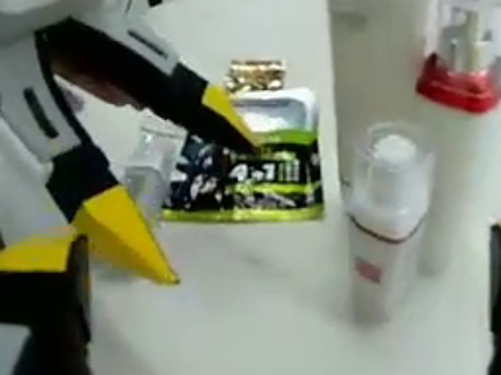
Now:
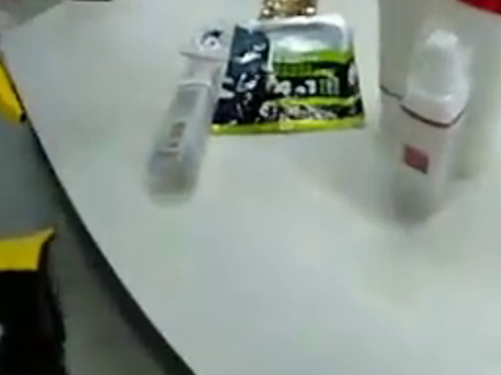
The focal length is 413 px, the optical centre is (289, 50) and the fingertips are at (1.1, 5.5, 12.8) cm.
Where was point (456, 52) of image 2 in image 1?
[412, 162]
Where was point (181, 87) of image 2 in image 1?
[129, 169]
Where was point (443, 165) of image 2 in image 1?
[398, 275]
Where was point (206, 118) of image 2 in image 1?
[156, 204]
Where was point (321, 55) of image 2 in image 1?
[282, 136]
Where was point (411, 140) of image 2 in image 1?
[363, 253]
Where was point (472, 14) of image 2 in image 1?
[436, 111]
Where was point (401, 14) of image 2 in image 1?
[357, 107]
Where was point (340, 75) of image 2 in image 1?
[302, 158]
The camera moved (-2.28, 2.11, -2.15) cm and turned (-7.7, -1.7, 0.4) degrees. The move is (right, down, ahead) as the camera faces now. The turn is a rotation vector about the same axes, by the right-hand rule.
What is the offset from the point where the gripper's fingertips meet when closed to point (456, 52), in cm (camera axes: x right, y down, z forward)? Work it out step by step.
In image 1: (412, 162)
Lens distortion: too large to triangulate
Depth ≈ 16.9 cm
Right of the camera ≈ 7.3 cm
Down from the camera ≈ 0.1 cm
From the fingertips = (right, down, depth) − fingertips = (7.3, 0.1, 16.9) − (1.1, 5.5, 12.8) = (6.2, -5.4, 4.1) cm
Is that point where the fingertips would close? no
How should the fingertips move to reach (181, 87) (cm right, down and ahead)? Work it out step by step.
In image 1: (129, 169)
Lens distortion: too large to triangulate
Depth ≈ 31.4 cm
Right of the camera ≈ -8.4 cm
Down from the camera ≈ 2.9 cm
From the fingertips = (right, down, depth) − fingertips = (-8.4, 2.9, 31.4) − (1.1, 5.5, 12.8) = (-9.5, -2.6, 18.6) cm
Is that point where the fingertips would close? no
